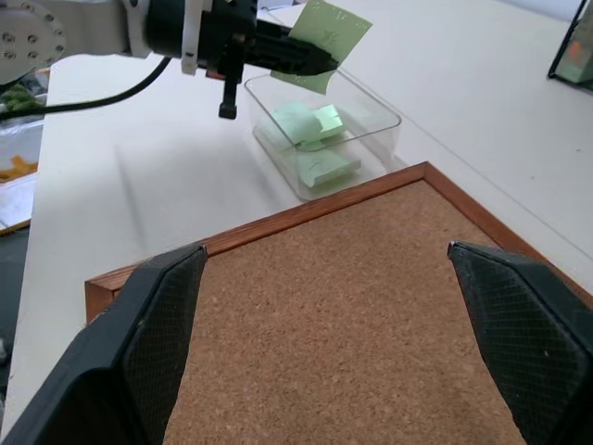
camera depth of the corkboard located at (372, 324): 0.218 m.
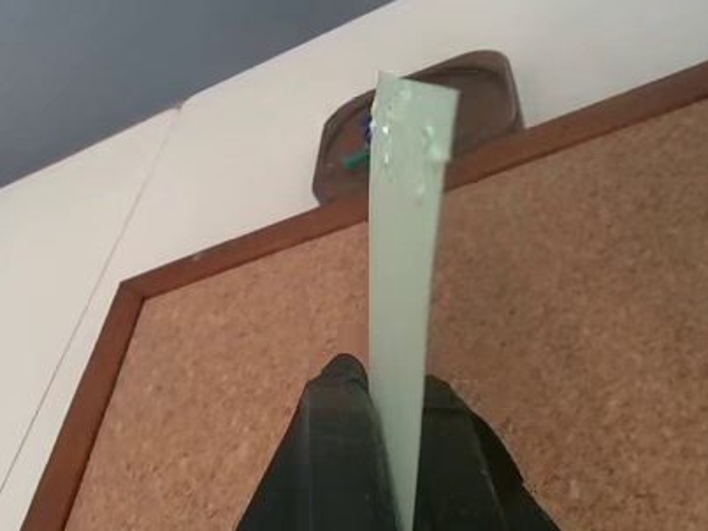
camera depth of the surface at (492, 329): 0.189 m.
